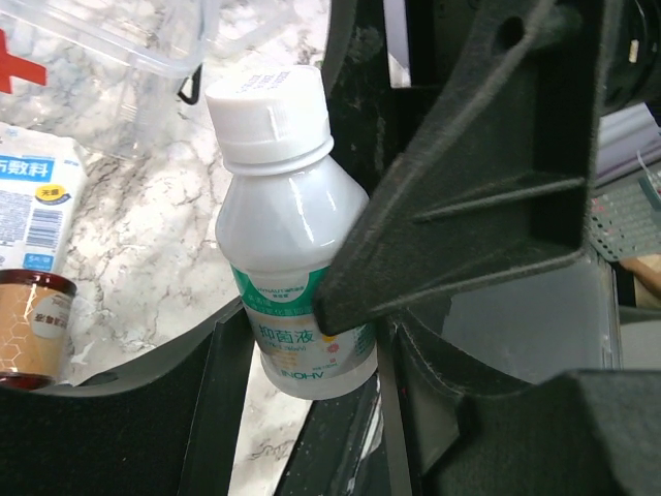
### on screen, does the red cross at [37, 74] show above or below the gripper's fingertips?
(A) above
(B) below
(A) above

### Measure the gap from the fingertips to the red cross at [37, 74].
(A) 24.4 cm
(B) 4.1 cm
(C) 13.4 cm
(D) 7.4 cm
(A) 24.4 cm

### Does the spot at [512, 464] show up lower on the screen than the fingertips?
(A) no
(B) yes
(B) yes

